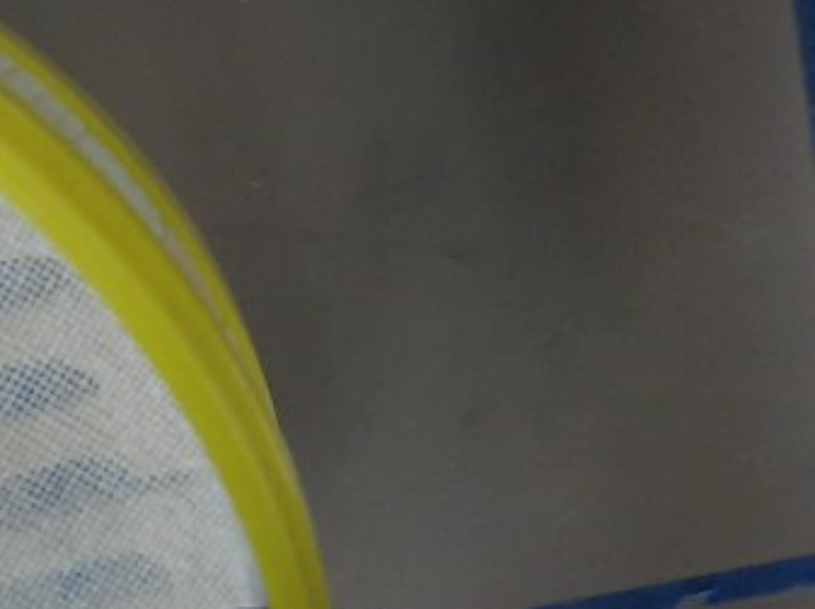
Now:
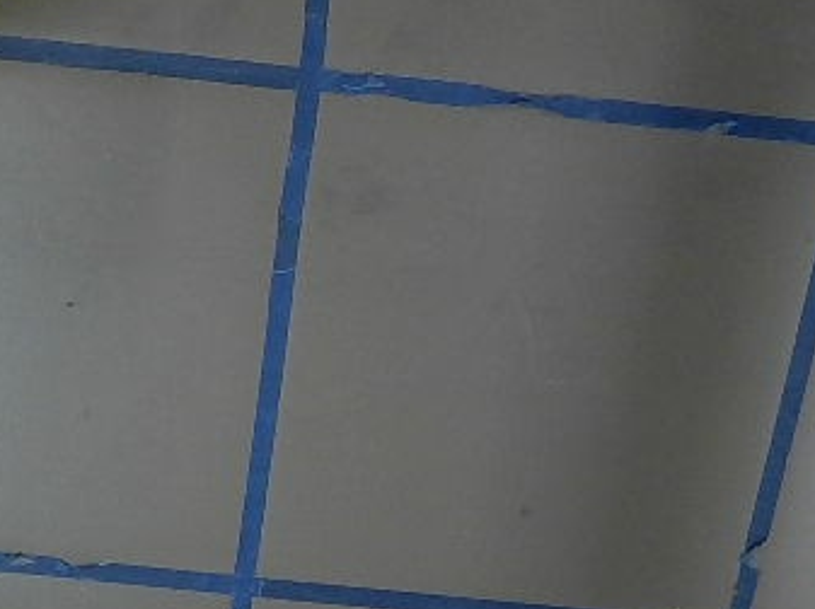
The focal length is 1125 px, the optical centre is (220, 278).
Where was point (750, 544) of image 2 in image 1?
out of view
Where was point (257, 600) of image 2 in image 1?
out of view
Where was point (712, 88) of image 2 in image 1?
[656, 561]
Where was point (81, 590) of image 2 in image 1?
out of view
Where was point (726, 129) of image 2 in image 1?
[697, 606]
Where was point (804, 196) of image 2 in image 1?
out of view
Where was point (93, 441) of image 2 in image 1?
out of view
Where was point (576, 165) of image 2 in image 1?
out of view
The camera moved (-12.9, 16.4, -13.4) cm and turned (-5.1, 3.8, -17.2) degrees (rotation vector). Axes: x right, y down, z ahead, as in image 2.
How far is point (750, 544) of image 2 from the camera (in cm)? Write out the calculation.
In image 1: out of view, so can't triangulate
Depth ≈ 52.8 cm
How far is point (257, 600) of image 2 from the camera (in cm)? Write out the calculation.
In image 1: out of view, so can't triangulate
Depth ≈ 53.4 cm
